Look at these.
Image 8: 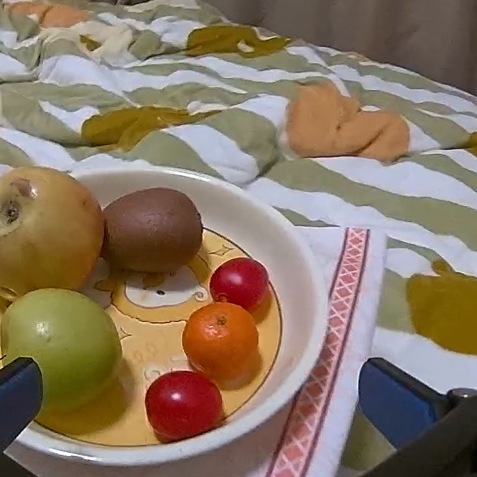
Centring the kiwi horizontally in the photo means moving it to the right.
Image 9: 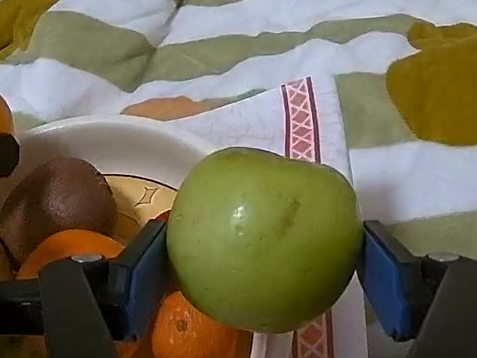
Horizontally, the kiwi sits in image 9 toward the left.
